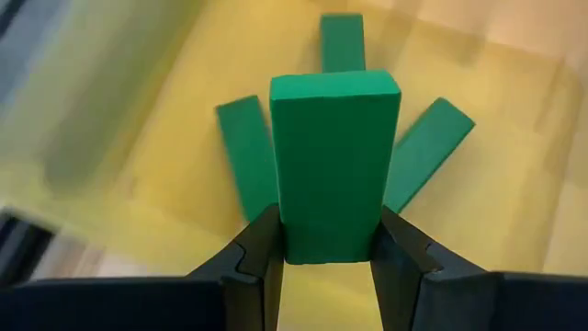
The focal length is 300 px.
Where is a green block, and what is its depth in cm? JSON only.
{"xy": [333, 108], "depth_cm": 6.8}
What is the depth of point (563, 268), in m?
0.151
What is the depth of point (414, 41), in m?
0.176
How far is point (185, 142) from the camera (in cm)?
17.1
